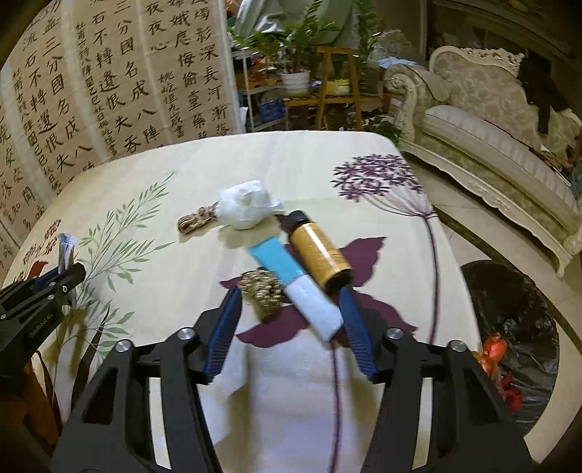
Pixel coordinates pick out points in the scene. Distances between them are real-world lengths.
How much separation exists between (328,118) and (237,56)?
0.62 metres

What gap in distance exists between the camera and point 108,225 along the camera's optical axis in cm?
22.0

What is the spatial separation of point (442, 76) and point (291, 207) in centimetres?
206.2

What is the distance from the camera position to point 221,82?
2.534ft

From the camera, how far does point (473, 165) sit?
0.98m

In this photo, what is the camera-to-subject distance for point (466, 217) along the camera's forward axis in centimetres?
102.7

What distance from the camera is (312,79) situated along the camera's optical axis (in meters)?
0.94

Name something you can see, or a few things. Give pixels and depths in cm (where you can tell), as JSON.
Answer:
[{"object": "black cap", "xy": [296, 219], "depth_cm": 17.2}, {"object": "crumpled white tissue", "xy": [247, 206], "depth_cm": 17.9}, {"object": "black-lined trash bin", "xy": [517, 320]}, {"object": "blue-and-white tube", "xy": [297, 287], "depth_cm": 14.4}]

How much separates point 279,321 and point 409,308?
0.09 meters

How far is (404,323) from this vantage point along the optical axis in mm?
125

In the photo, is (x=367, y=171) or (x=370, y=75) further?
(x=370, y=75)

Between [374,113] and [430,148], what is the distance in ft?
4.03

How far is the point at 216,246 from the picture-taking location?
0.604 feet

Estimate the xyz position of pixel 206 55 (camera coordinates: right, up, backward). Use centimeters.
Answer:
(-35.0, 73.5, -65.1)

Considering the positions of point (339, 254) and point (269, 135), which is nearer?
point (339, 254)

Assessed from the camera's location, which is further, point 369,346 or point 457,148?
point 457,148

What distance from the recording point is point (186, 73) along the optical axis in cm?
65.3

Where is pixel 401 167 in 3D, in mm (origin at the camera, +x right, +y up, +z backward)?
(137, 85, -248)
